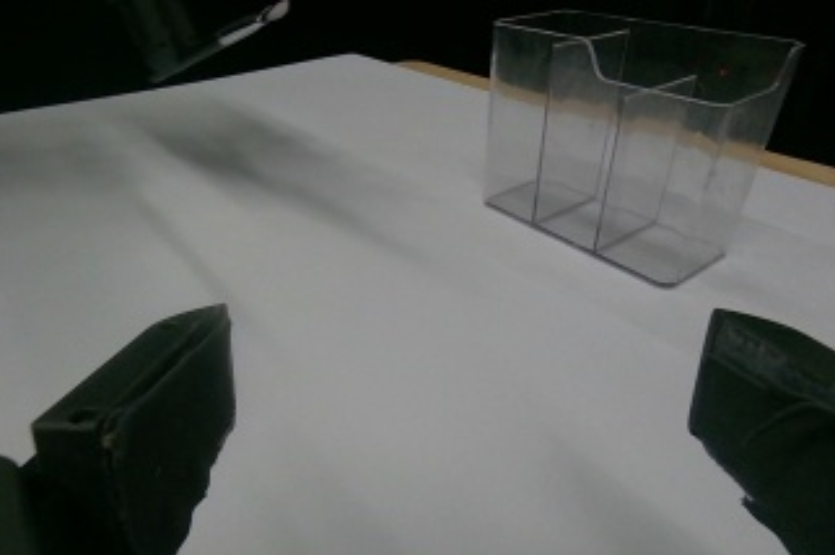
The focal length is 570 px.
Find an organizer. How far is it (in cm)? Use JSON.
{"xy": [639, 102], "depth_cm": 23.9}
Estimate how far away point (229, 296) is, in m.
0.27
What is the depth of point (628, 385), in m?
0.21
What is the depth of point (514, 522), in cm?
16.7
